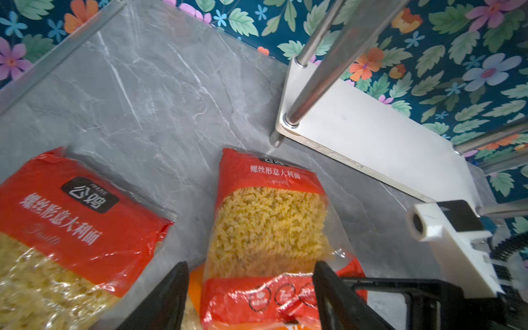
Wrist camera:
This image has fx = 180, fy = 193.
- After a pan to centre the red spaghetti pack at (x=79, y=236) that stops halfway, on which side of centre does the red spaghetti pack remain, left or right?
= left
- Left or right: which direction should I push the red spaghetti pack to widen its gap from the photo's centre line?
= left
